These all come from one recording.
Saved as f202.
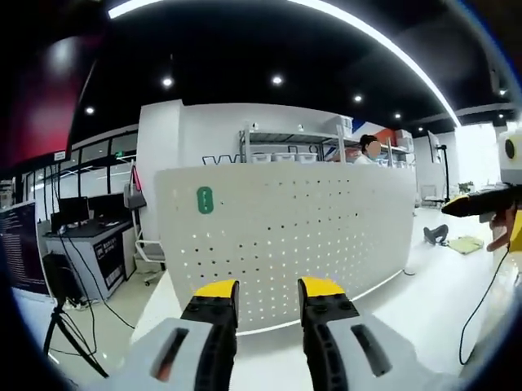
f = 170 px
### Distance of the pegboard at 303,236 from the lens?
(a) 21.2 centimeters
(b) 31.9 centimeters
b

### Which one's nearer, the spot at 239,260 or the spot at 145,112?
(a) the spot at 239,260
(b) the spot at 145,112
a

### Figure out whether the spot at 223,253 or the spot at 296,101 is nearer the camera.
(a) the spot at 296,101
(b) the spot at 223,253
b

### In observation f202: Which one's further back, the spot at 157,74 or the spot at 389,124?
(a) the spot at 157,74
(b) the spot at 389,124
b

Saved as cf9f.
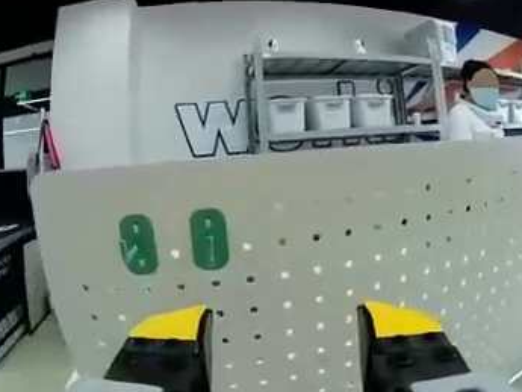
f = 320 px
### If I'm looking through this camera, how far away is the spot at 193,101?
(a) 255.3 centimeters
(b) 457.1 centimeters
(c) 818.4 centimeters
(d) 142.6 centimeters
a

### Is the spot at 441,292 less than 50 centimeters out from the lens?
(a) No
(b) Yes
b

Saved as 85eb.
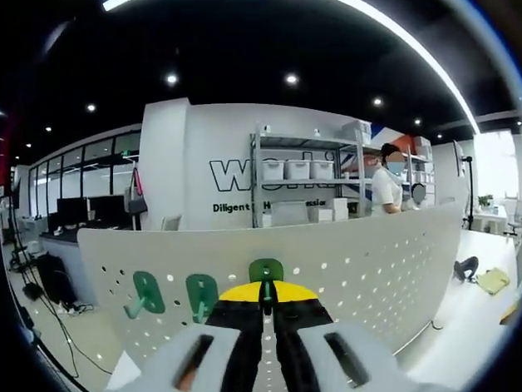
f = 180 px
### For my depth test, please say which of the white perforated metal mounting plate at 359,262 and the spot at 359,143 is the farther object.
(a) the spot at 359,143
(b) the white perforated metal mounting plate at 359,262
a

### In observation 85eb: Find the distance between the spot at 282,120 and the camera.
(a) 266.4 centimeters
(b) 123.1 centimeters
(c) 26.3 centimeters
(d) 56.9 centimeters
a

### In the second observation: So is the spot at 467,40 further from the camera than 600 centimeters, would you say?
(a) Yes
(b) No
b

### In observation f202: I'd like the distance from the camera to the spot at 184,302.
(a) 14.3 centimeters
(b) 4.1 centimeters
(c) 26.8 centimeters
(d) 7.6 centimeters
c

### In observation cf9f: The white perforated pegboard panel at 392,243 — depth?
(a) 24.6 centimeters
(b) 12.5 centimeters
a

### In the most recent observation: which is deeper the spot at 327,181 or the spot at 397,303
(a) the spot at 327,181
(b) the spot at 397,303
a

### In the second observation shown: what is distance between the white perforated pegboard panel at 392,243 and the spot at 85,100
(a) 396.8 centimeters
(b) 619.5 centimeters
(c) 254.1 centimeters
c

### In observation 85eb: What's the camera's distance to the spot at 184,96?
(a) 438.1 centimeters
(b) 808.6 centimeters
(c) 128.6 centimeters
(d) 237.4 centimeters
d

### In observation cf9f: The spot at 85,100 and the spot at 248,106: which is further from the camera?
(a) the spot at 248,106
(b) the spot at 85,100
a

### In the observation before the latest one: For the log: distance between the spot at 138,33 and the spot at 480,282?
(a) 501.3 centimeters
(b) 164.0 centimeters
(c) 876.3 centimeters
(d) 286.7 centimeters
d

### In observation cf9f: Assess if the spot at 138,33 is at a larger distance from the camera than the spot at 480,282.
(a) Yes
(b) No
a

